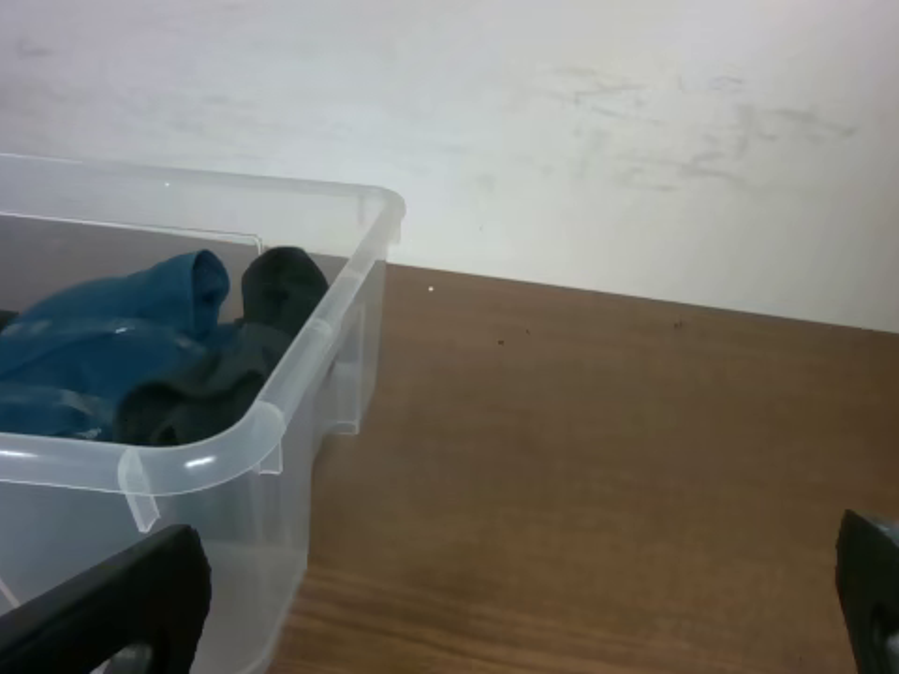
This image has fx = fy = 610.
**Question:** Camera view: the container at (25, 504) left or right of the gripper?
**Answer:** Left.

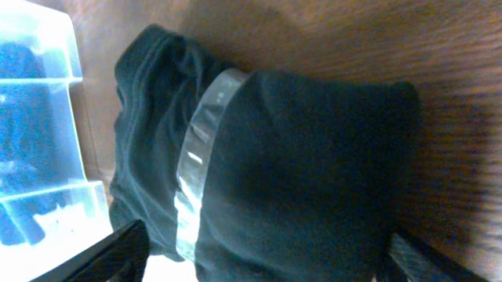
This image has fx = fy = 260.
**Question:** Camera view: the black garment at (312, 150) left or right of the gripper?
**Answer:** Right.

